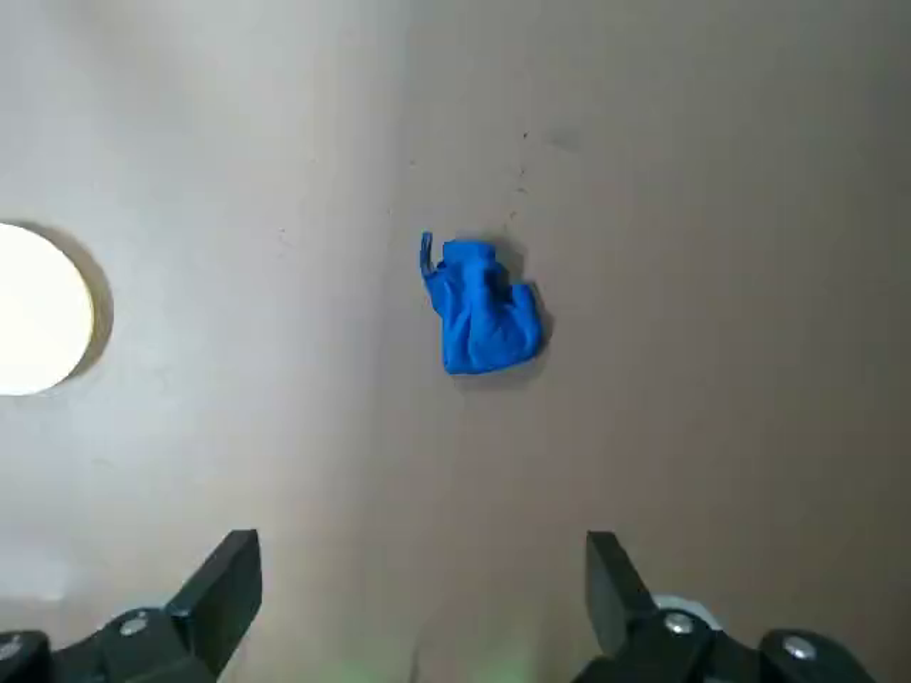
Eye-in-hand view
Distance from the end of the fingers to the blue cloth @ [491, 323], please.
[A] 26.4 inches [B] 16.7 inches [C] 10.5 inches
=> B
